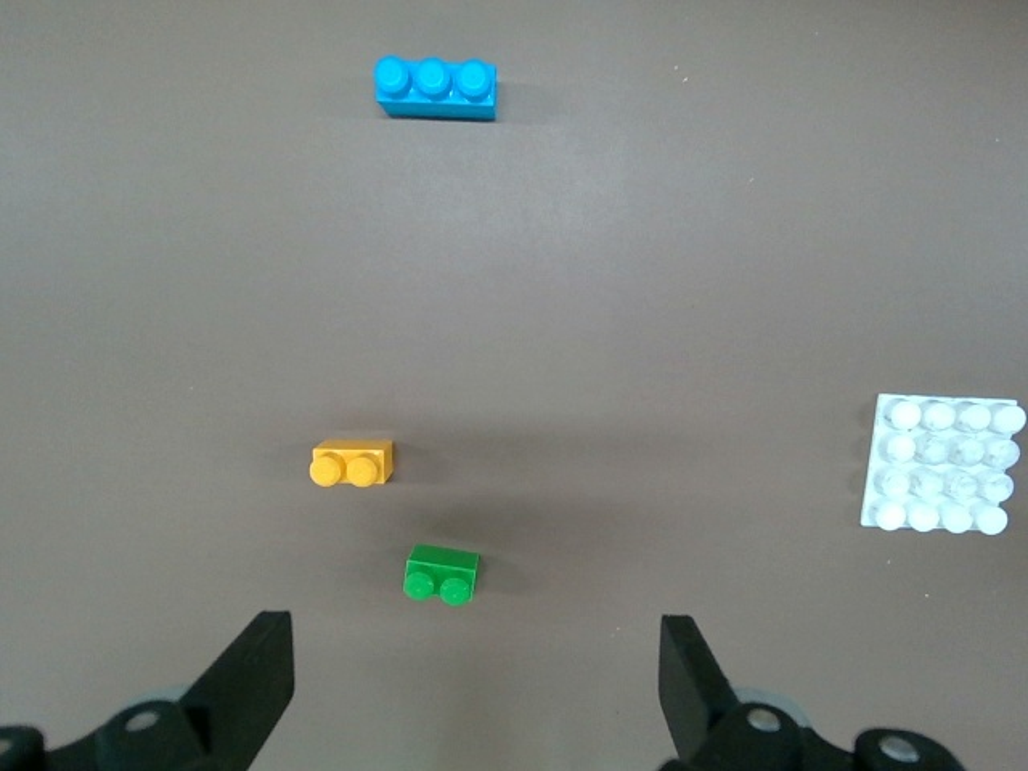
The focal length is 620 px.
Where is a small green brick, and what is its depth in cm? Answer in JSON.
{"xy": [440, 571], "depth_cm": 55.0}
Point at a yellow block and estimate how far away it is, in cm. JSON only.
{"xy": [344, 461], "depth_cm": 52.9}
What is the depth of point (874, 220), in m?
0.543
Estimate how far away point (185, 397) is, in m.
0.568
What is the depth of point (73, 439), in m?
0.574
